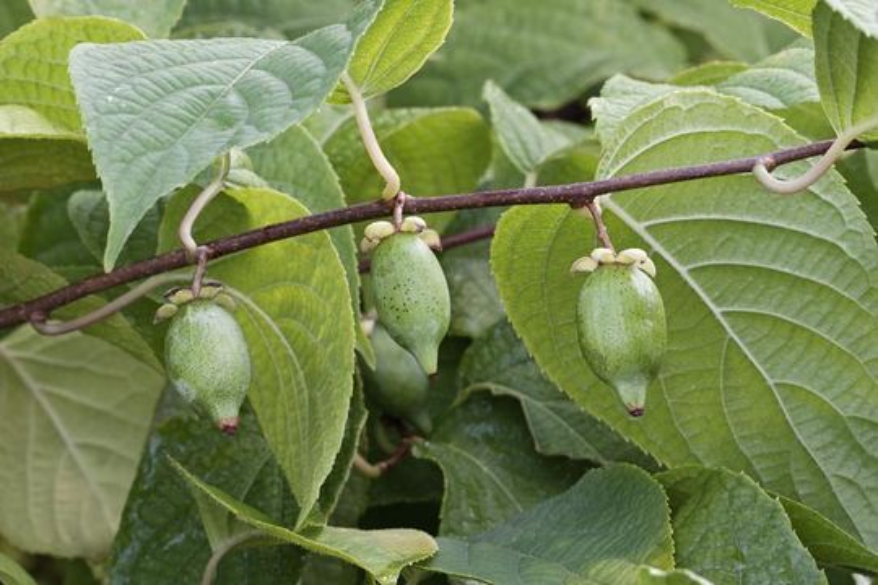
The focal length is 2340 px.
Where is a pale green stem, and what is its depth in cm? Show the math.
Position in the image: (106, 307)
Edge pixels: (43, 333), (179, 275)
Apparent span = √((179 - 43)² + (333 - 275)²) = 148 px
Actual span ≈ 2.7 cm
Depth = focal length · actual span / apparent span = 2340 · 2.7 / 148 = 42.7 cm
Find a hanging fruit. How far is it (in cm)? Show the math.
Position in the image: (621, 322)
Edge pixels: (612, 251), (634, 415)
Apparent span = √((634 - 612)² + (415 - 251)²) = 165 px
Actual span ≈ 2.8 cm
Depth = focal length · actual span / apparent span = 2340 · 2.8 / 165 = 39.7 cm
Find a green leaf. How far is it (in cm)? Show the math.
Position in the image: (286, 329)
Edge pixels: (244, 189), (316, 501)
Apparent span = √((316 - 244)² + (501 - 189)²) = 320 px
Actual span ≈ 5.8 cm
Depth = focal length · actual span / apparent span = 2340 · 5.8 / 320 = 42.4 cm
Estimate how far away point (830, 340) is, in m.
0.433
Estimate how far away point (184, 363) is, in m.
0.396
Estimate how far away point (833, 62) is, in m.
0.396
